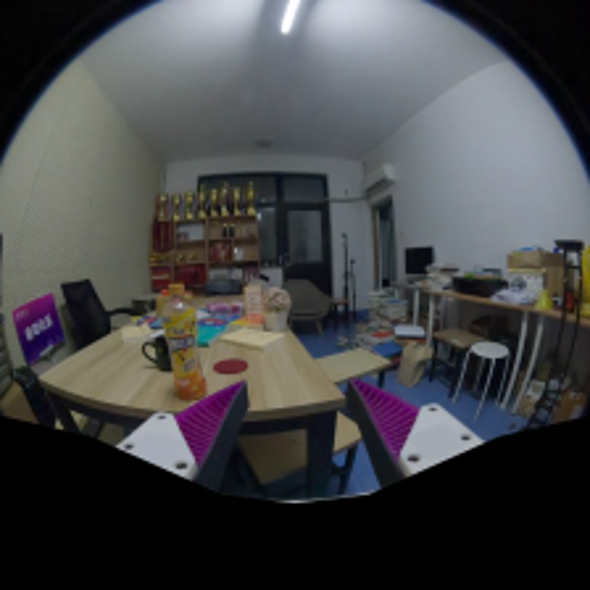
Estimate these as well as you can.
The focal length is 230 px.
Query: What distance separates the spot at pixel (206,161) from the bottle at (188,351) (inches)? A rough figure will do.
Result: Around 169 in.
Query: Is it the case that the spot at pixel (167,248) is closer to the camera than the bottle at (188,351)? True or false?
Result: False
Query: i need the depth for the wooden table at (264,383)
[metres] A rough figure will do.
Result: Roughly 0.48 m from the viewpoint.
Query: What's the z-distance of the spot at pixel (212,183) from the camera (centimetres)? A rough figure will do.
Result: The depth is 362 cm.
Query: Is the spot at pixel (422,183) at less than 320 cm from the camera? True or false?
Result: True
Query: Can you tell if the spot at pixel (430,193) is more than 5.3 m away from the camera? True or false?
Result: False
